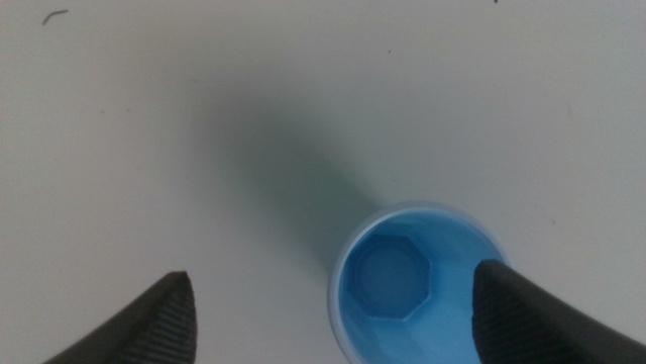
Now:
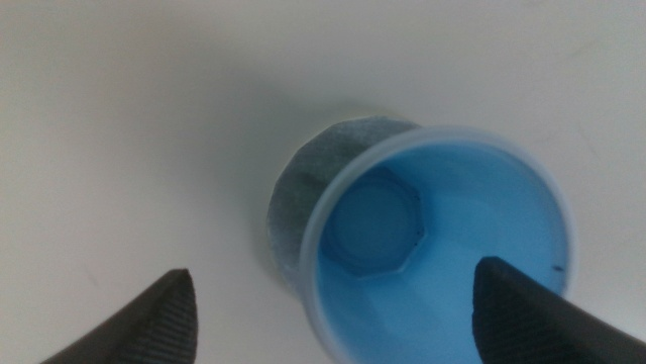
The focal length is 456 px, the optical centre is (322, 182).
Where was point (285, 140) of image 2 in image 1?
out of view
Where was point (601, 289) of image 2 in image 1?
out of view
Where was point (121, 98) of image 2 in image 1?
[602, 14]
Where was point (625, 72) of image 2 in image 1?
out of view
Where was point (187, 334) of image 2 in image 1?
on the gripper
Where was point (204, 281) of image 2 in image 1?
[623, 141]
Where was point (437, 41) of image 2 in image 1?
out of view
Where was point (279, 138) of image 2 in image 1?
out of view
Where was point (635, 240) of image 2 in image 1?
out of view
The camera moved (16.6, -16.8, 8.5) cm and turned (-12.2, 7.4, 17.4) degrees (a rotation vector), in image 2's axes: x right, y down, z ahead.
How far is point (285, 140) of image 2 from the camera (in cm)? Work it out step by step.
Same point in image 1: out of view, so can't triangulate
Estimated depth ≈ 18.8 cm
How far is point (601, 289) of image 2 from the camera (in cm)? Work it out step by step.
Same point in image 1: out of view, so can't triangulate
Estimated depth ≈ 20.8 cm
